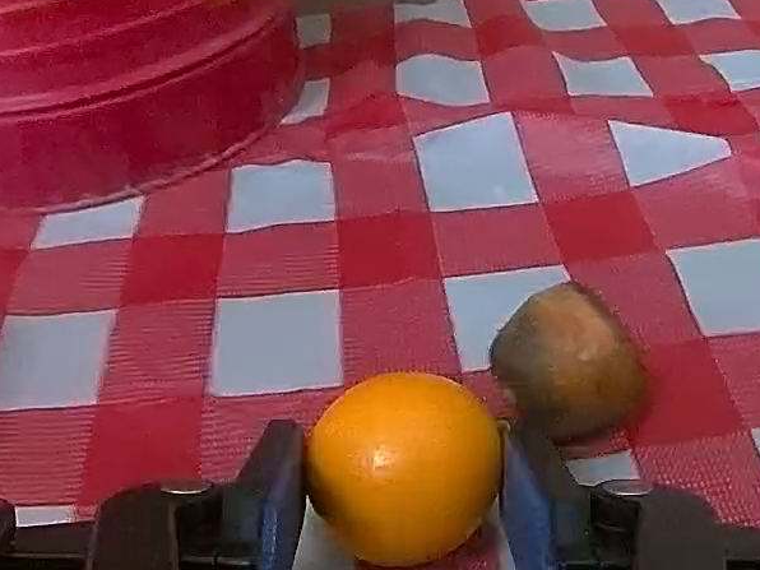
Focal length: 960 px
(1) Which would be the incorrect pick if the instruction was 'take the one on the right in this view', the brown kiwi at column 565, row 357 or the small orange fruit at column 408, row 454?
Solution: The small orange fruit
(2) Which side of the frame, left or right, would you cut away to lose the small orange fruit at column 408, row 454 while keeping the brown kiwi?
Solution: Left
